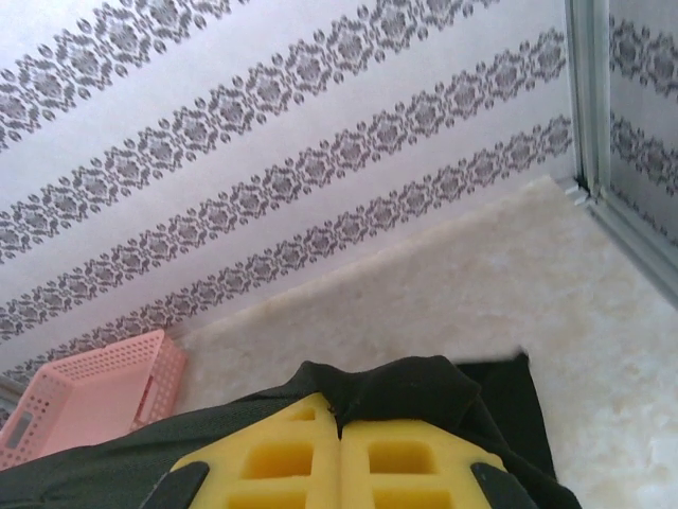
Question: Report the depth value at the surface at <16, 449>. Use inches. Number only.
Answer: 30.2

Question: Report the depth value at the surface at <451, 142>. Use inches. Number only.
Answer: 25.0

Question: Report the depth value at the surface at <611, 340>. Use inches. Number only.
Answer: 19.1

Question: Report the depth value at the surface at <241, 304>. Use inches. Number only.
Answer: 31.9

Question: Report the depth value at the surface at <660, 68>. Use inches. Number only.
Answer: 17.8

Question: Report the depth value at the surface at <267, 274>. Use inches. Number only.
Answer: 30.2

